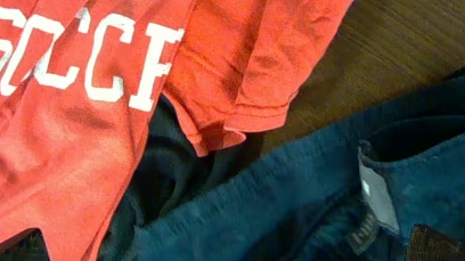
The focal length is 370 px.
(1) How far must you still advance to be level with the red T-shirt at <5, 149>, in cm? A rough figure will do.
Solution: 12
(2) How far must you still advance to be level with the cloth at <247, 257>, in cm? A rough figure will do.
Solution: 10
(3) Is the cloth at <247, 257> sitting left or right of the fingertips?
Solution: right
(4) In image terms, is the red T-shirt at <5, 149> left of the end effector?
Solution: Yes
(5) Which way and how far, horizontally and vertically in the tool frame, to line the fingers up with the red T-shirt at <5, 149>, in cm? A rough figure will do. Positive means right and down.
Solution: -14, 5
